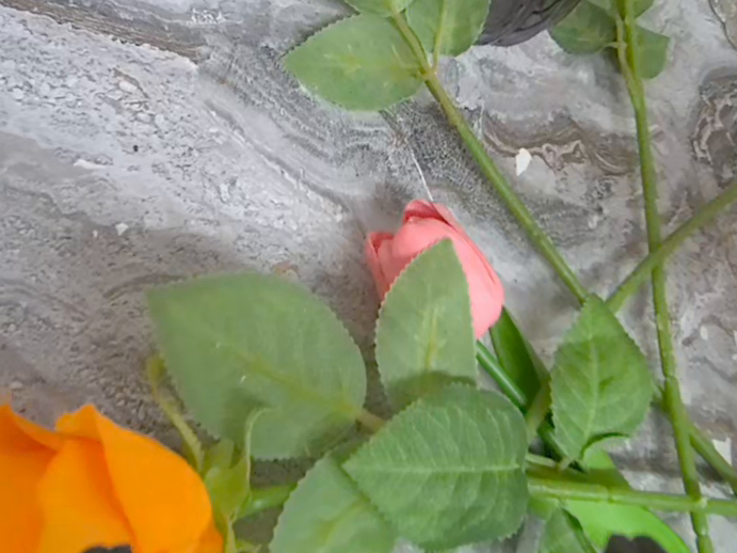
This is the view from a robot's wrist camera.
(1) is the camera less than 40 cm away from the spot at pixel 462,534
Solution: yes
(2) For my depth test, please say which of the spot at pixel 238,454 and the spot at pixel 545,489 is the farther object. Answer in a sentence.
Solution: In terms of distance to the camera, between the spot at pixel 238,454 and the spot at pixel 545,489 the larger belongs to the spot at pixel 545,489.
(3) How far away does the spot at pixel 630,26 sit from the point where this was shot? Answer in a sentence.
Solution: The spot at pixel 630,26 lies at roughly 31.7 cm from the camera.
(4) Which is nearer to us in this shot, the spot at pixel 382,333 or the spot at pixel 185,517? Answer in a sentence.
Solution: When the spot at pixel 382,333 and the spot at pixel 185,517 are compared by distance to the camera, the closer is the spot at pixel 185,517.
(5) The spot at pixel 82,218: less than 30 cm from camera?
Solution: yes
